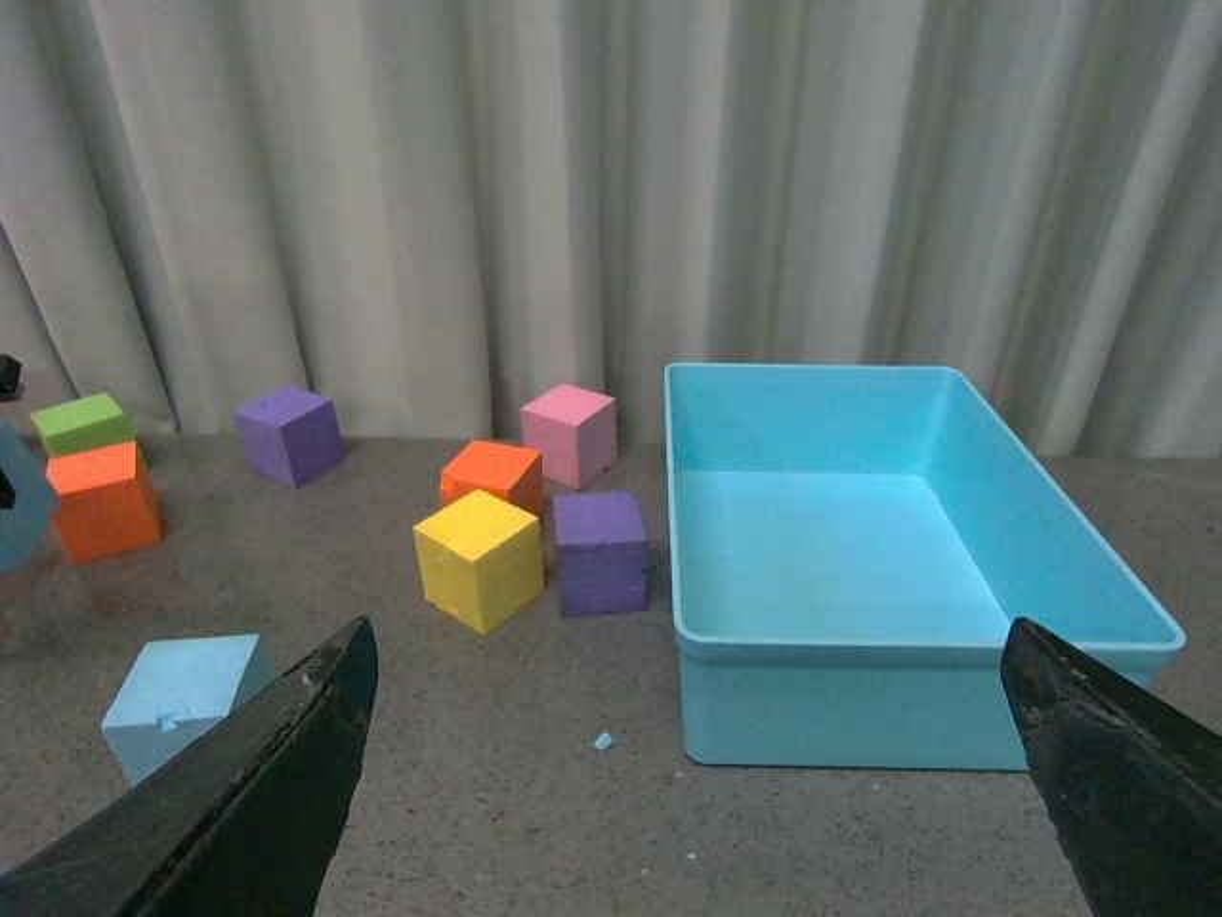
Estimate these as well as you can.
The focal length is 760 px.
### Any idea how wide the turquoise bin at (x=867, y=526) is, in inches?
My estimate is 11.1 in.

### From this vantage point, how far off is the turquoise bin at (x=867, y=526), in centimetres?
60.5 cm, roughly.

